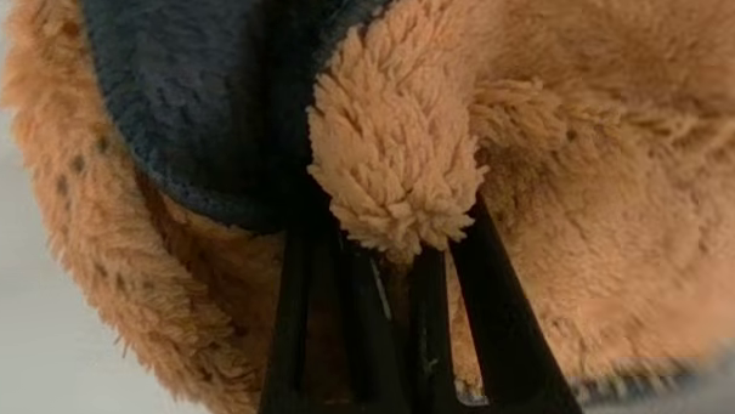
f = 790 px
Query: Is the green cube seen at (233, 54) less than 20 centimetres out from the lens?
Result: No green cube in this image.
Query: The fluffy orange towel seen at (627, 157) to pixel (572, 75), how far (cm)?
Result: 1.6
